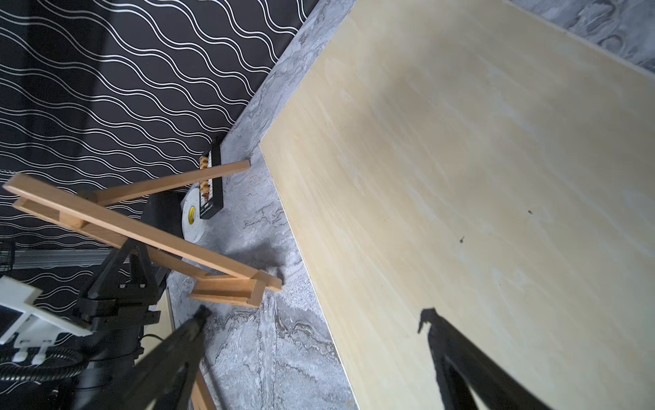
> The easel, the pale wooden board near (455, 118): which is nearer to the fingertips? Answer in a sentence.
It's the pale wooden board that's closer.
